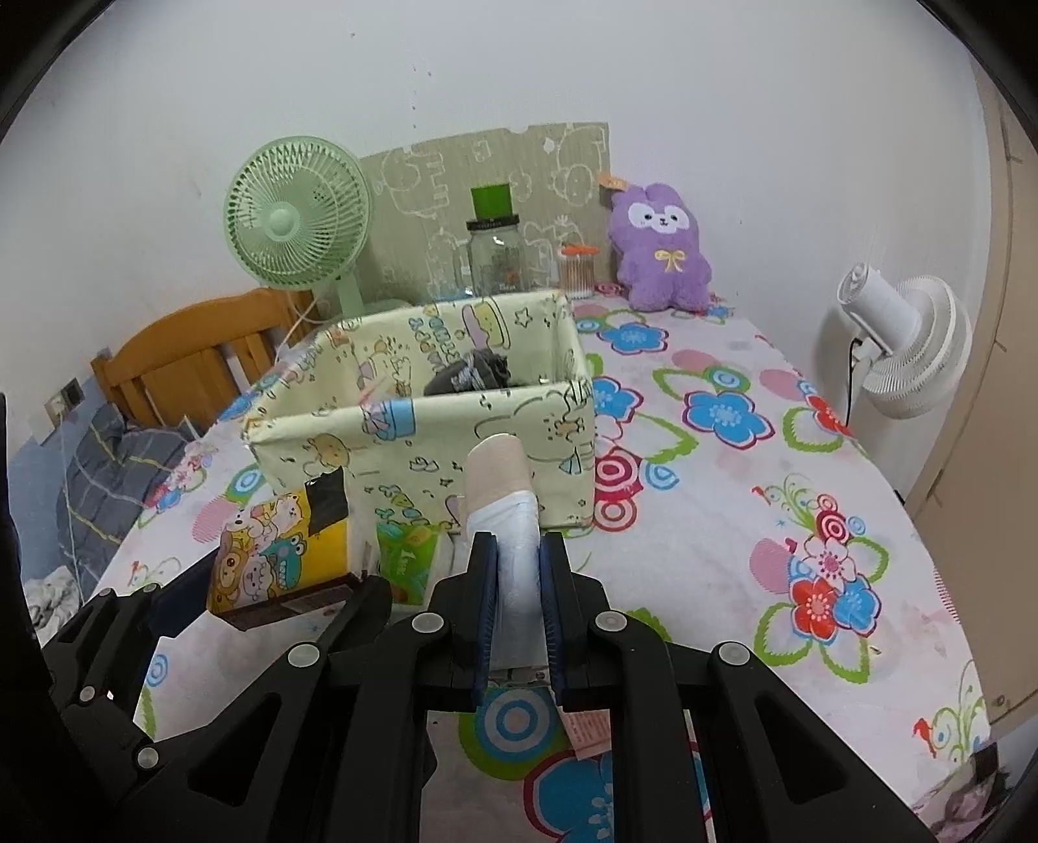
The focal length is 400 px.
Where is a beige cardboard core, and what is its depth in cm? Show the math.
Position in the image: (503, 480)
Edges: (466, 479), (526, 458)
Apparent span = √((526 - 466)² + (479 - 458)²) = 64 px
Actual span ≈ 2.5 cm
Distance from the camera = focal length · actual span / apparent span = 400 · 2.5 / 64 = 15.6 cm
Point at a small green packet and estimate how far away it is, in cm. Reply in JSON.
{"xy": [406, 552], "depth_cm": 20.6}
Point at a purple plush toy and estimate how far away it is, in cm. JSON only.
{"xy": [662, 247], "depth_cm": 47.0}
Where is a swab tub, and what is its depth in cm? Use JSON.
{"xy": [579, 270], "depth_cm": 54.3}
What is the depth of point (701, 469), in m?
0.259
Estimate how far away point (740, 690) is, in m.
0.053
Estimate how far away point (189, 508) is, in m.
0.292
